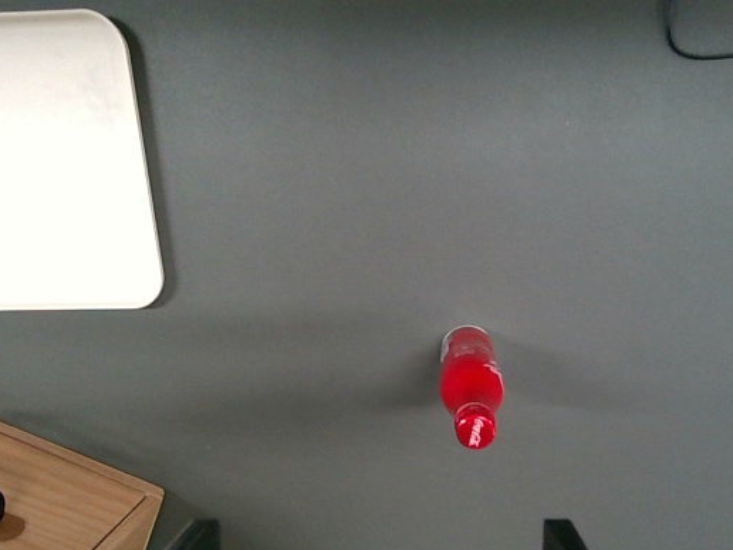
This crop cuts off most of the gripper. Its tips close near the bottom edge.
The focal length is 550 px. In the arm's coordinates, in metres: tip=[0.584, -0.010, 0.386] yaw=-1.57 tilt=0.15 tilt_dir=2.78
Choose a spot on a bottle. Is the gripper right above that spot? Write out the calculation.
Bottle: at (470, 388)
Going straight down, the gripper lands at: (422, 288)
Gap right in the picture ≈ 0.041 m
Gap up in the picture ≈ -0.053 m
Picture right, in the arm's axes = (cos(yaw), sin(yaw)) = (cos(-1.57), sin(-1.57)) = (0.001, -1.000)
Picture up, in the arm's axes = (-sin(yaw), cos(yaw)) = (1.000, 0.001)
Move = gap right × picture right + gap up × picture up = 0.041 × (0.001, -1.000) + (-0.053) × (1.000, 0.001) = (-0.053, -0.041) m
New position = tip + move = (0.584, -0.010) + (-0.053, -0.041) = (0.531, -0.051) m
Length of the move = √((-0.053)² + (-0.041)²) = 0.067 m
Lined up (within 0.02 m)? 0.067 ≥ 0.02, so no
